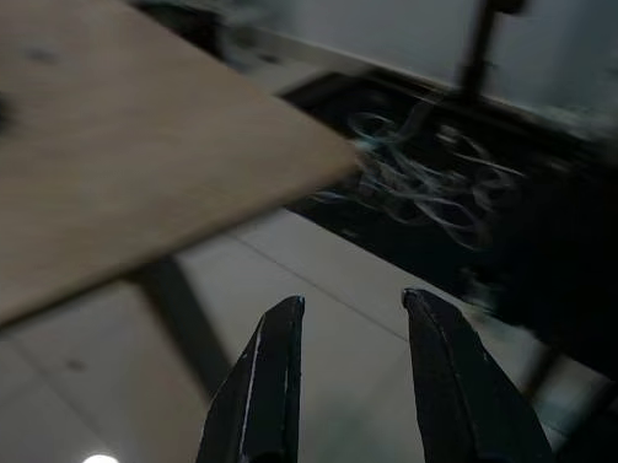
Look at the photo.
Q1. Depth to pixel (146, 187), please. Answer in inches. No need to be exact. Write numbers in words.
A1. Twelve inches

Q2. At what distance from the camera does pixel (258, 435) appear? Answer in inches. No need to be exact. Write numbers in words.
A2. Three inches

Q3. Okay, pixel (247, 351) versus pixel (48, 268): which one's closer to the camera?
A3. Pixel (247, 351)

